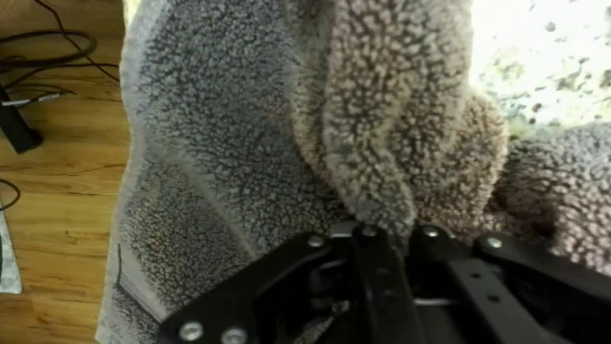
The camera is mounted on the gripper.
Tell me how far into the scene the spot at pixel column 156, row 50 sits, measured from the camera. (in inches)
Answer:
6.3 inches.
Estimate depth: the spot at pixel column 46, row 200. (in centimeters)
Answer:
125.2 centimeters.
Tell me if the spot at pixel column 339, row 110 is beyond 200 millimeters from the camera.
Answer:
Nope.
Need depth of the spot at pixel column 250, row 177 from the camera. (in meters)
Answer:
0.170 meters.
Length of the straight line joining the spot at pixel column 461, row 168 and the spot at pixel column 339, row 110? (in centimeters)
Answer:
4.9 centimeters.
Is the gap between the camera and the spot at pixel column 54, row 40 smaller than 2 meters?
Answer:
Yep.
